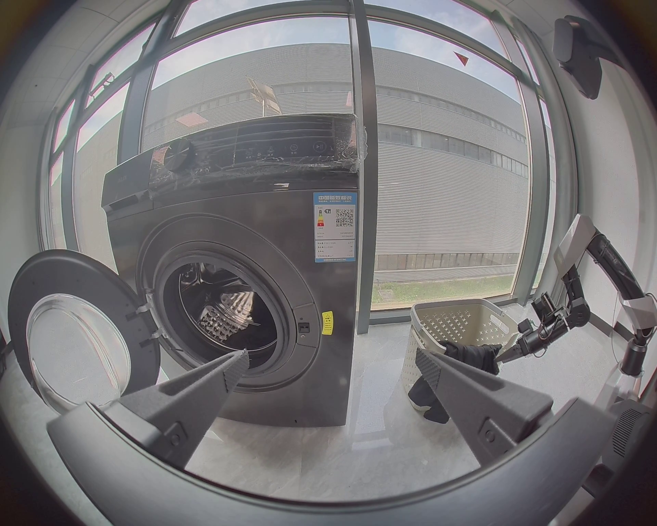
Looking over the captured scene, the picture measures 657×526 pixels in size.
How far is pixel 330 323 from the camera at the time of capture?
13.00 inches

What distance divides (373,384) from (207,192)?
851mm

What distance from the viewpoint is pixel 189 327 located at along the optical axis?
39.8cm

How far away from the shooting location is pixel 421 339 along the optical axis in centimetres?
54.1

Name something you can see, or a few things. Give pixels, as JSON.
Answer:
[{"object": "steel drum", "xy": [222, 311]}]

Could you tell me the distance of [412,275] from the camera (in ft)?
3.392

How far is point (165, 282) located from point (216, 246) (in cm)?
17.0

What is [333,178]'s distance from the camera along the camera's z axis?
0.250m

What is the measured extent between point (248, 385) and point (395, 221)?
3.126 feet

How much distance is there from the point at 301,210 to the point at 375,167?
0.625 m

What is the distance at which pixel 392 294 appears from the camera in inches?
42.08

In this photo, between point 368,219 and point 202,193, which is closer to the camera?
point 202,193

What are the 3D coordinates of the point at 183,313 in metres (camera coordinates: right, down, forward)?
(-0.396, 0.139, 0.393)

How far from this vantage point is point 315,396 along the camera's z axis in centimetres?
40.7

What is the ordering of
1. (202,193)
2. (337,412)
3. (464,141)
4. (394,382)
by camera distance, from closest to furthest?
1. (202,193)
2. (337,412)
3. (394,382)
4. (464,141)

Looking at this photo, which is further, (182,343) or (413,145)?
(413,145)

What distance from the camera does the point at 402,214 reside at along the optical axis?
90.3 centimetres

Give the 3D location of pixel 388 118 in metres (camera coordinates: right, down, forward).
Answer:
(0.300, -0.719, 0.709)
